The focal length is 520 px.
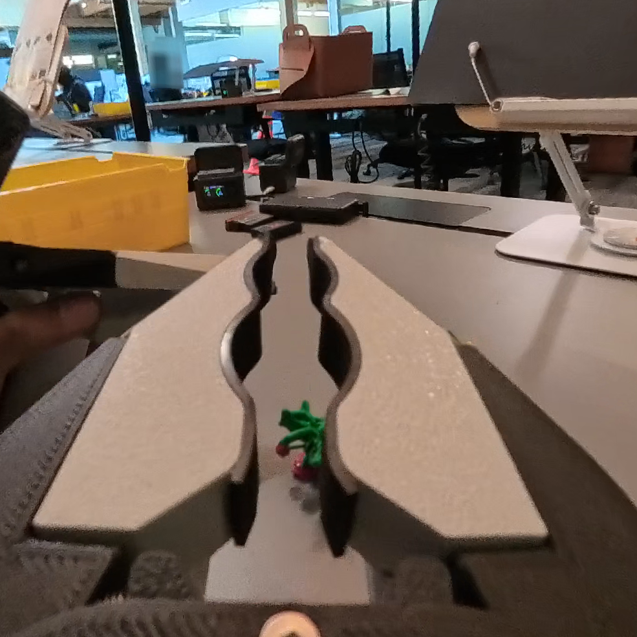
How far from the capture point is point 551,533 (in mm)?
67

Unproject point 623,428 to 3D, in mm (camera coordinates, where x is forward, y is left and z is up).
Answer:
(278, -154, -55)

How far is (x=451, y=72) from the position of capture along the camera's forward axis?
53.1 centimetres

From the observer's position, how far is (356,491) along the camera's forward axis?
0.235 ft

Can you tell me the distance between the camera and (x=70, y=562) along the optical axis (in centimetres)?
6.1

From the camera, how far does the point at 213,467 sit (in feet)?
0.237

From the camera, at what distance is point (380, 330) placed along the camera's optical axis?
0.099m

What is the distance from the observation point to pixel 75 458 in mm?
72

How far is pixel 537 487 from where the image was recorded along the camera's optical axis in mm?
72

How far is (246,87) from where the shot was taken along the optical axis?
10.289 feet
